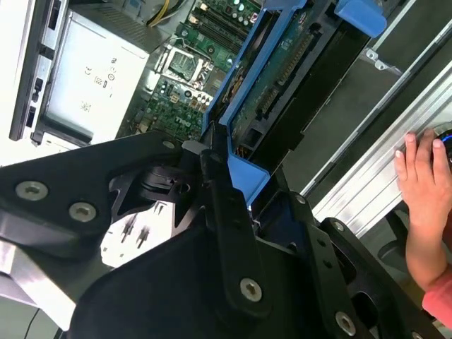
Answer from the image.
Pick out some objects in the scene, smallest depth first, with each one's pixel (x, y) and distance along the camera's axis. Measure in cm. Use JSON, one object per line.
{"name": "green motherboard", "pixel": [190, 68], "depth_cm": 41.9}
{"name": "white power socket", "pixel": [132, 236], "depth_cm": 61.8}

